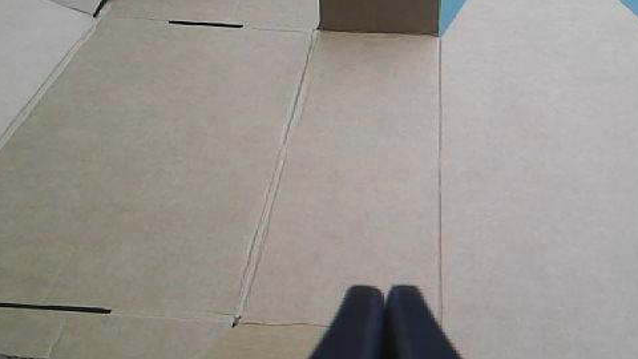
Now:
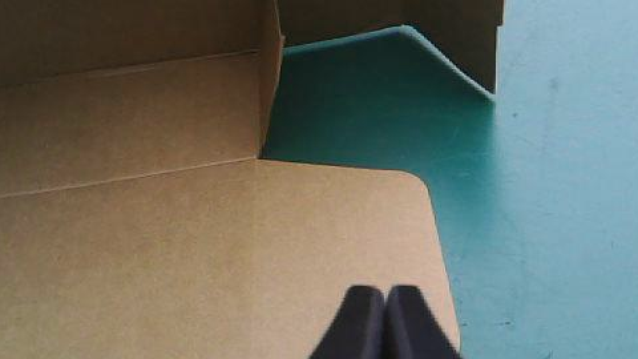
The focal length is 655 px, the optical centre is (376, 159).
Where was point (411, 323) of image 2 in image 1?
on the gripper
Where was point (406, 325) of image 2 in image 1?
on the gripper
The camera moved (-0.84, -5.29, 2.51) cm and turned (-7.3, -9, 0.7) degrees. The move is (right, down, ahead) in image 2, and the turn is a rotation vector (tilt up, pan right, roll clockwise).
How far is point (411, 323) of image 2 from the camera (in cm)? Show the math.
Same point in image 1: it moves with the camera, so can't triangulate
Depth by eye ~ 10.2 cm
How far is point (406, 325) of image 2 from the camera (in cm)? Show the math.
Same point in image 1: it moves with the camera, so can't triangulate
Depth by eye ~ 10.2 cm
